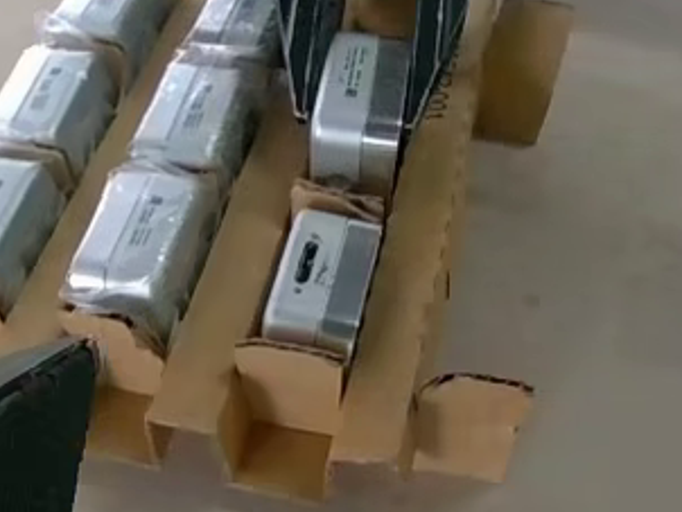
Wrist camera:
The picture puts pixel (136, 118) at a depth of 0.262 m.
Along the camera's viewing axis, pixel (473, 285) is 0.257 m out.
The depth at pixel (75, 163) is 0.247 m.
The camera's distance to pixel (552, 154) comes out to 0.293 m.
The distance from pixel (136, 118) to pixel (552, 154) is 0.132 m.
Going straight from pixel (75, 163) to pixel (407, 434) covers 0.120 m.
